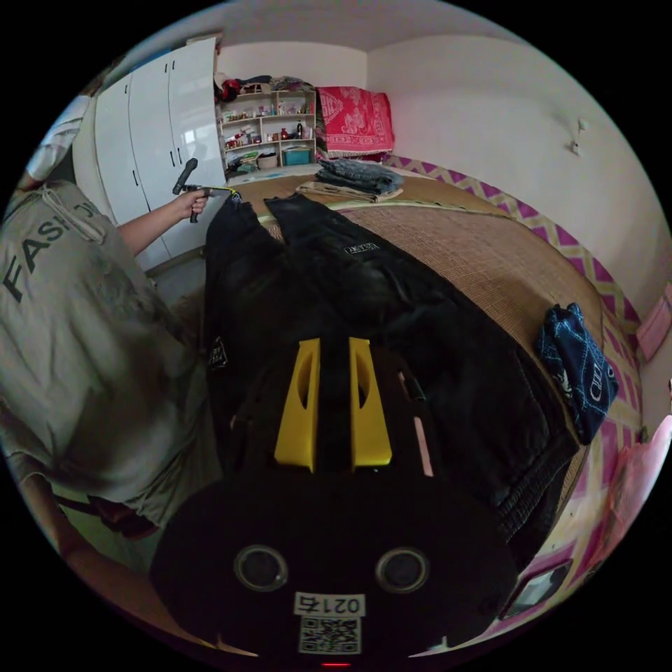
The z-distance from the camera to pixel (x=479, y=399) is 0.252 metres.
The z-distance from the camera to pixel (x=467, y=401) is 0.252 metres.
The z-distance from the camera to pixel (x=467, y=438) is 0.217 metres.
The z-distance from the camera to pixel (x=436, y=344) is 0.319 metres.
